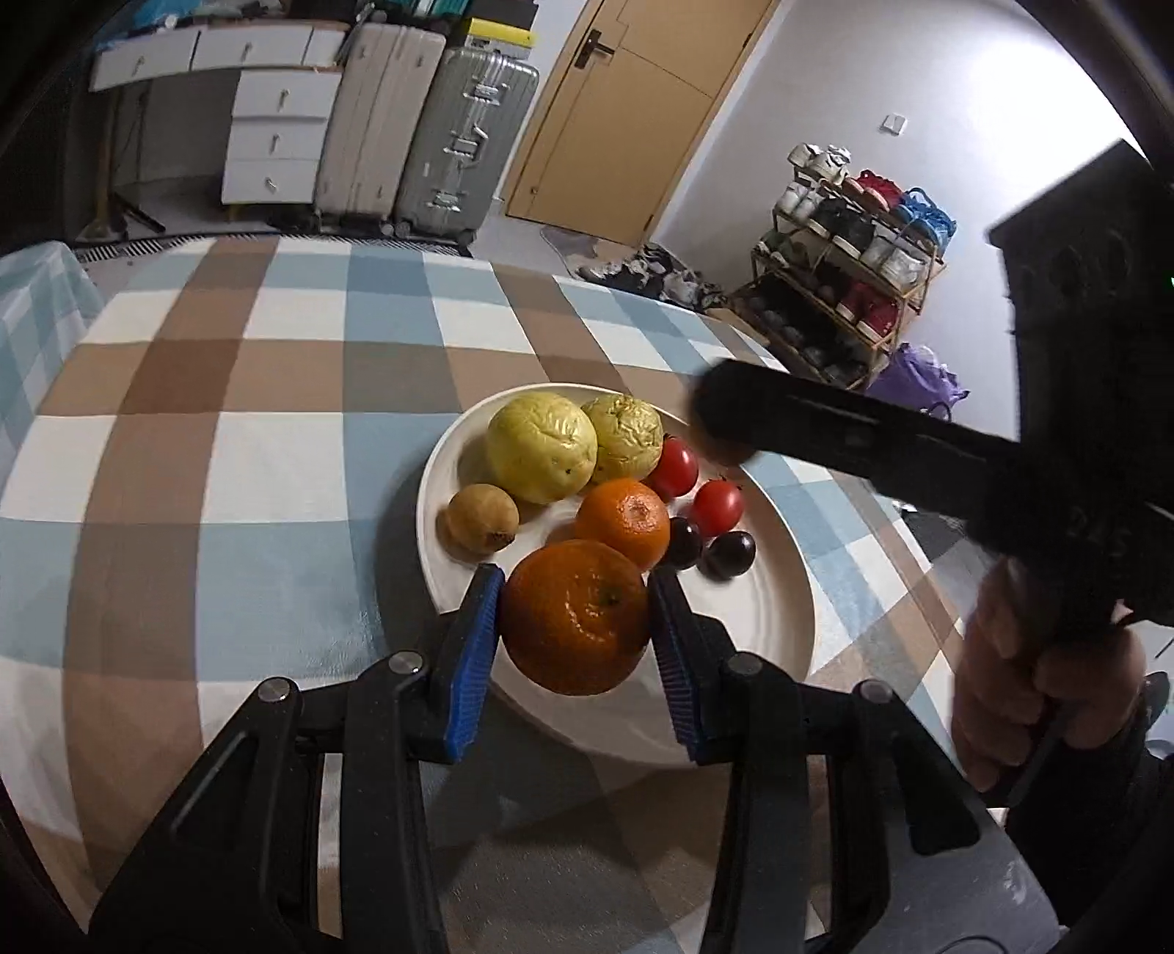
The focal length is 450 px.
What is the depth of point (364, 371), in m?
0.229
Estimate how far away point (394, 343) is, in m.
0.256
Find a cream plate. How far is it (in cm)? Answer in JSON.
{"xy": [764, 607], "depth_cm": 21.6}
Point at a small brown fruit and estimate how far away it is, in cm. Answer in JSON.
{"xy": [483, 514], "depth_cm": 16.3}
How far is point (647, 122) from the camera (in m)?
1.858
